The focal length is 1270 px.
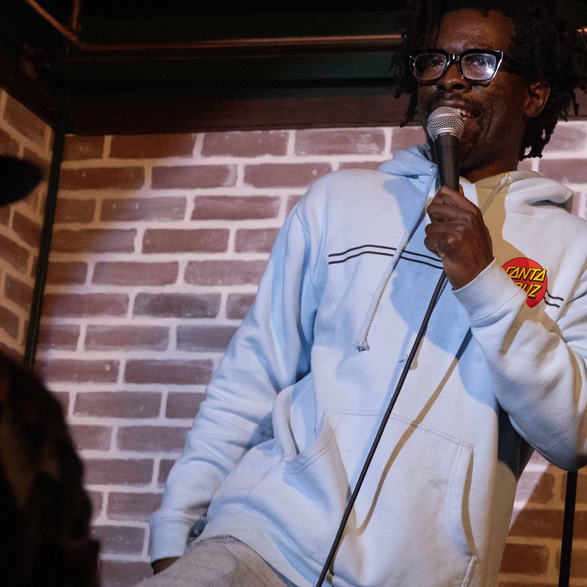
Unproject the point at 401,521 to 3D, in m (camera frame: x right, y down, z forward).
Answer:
(0.19, 0.40, 2.21)

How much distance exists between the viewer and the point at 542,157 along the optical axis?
3.69 meters

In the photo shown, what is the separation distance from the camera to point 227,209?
12.7 feet

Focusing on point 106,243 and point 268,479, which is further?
point 106,243

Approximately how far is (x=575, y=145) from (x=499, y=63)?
1.10m

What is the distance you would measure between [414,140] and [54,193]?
1.15 metres

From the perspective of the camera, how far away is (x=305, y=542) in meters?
2.21

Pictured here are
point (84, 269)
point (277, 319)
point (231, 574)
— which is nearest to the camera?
point (231, 574)

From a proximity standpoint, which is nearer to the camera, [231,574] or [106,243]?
[231,574]

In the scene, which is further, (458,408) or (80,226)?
(80,226)

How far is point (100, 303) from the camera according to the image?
3907mm

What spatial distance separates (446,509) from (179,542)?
1.71 ft

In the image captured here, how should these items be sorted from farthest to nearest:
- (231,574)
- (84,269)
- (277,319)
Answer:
(84,269), (277,319), (231,574)

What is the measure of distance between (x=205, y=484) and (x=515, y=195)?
0.86 metres

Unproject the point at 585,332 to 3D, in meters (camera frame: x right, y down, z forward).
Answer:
(0.56, 0.07, 2.43)

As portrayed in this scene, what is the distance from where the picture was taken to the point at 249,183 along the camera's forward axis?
12.8 ft

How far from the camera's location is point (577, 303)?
97.1 inches

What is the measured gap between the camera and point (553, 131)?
10.7 ft

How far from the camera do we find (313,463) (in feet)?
7.45

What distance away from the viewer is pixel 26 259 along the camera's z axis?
3.90 metres

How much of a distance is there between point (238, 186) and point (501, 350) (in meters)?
1.84

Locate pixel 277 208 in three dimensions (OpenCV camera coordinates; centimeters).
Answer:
(-5, -26, 384)

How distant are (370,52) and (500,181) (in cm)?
126
